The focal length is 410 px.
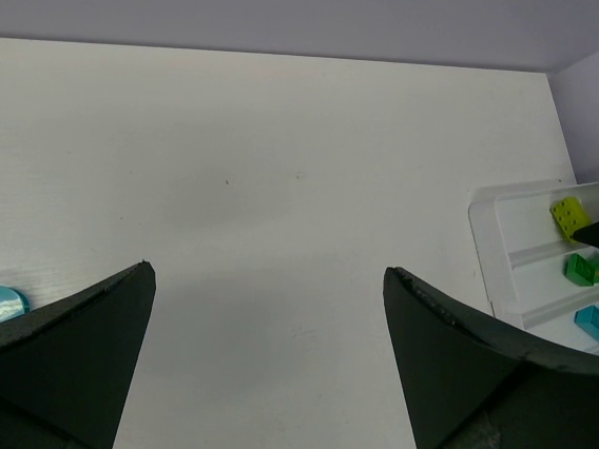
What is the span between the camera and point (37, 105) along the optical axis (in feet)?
1.144

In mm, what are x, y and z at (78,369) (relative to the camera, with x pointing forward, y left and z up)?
(94, 52, -34)

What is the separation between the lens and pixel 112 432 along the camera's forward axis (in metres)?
0.114

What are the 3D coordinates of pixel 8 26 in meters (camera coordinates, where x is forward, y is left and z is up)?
(0.338, 0.247, 0.168)

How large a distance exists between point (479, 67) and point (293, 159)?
14.93 inches

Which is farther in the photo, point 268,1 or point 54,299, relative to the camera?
point 268,1

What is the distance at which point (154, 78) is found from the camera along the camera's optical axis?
0.401m

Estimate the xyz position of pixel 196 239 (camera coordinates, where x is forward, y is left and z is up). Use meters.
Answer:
(0.392, 0.098, -0.015)

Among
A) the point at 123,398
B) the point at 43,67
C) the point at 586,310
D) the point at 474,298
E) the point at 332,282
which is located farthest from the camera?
the point at 586,310

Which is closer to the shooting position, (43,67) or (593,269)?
(43,67)

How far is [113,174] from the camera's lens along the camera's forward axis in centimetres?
36.7

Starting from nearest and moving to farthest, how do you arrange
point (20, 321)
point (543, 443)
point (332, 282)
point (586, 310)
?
point (543, 443)
point (20, 321)
point (332, 282)
point (586, 310)

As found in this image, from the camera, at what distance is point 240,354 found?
1.282 ft

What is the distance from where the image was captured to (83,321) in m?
0.095

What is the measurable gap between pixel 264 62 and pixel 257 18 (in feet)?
0.208

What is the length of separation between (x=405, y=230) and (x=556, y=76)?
47.7 centimetres

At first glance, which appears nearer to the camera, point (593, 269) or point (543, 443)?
point (543, 443)

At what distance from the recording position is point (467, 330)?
90 mm

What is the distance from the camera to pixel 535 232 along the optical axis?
619 mm

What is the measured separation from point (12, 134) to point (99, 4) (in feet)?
0.432

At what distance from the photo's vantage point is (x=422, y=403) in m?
0.112

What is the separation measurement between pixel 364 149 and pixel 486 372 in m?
0.445

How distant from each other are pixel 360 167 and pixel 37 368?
44.7cm
